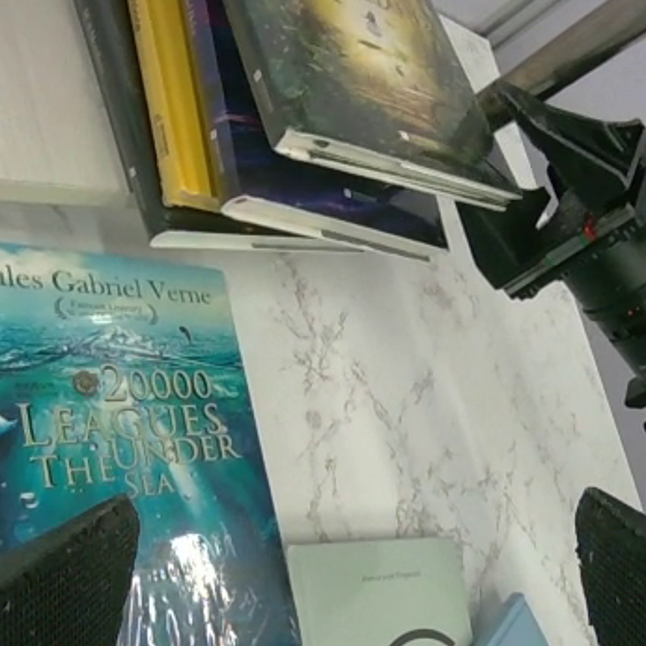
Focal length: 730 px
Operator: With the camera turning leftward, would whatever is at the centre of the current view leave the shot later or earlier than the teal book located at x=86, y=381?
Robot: Earlier.
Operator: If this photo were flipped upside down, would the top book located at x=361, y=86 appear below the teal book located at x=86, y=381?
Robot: Yes.
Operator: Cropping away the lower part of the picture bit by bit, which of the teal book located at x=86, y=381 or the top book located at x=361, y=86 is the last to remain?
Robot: The top book.
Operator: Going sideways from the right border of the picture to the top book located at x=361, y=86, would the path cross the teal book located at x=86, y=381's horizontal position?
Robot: No.
